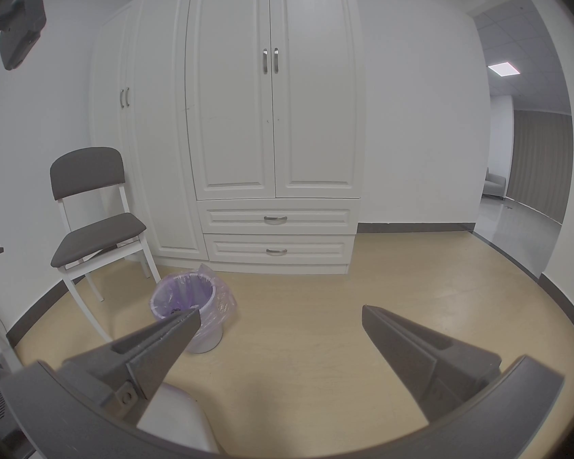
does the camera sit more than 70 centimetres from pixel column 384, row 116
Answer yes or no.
Yes
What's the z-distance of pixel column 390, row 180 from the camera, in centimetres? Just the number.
126.2
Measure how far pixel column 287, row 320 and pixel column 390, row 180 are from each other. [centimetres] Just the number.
125.4
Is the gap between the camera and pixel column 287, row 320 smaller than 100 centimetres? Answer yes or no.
Yes
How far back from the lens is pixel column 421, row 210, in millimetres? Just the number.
1356
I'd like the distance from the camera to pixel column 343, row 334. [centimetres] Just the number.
63.9
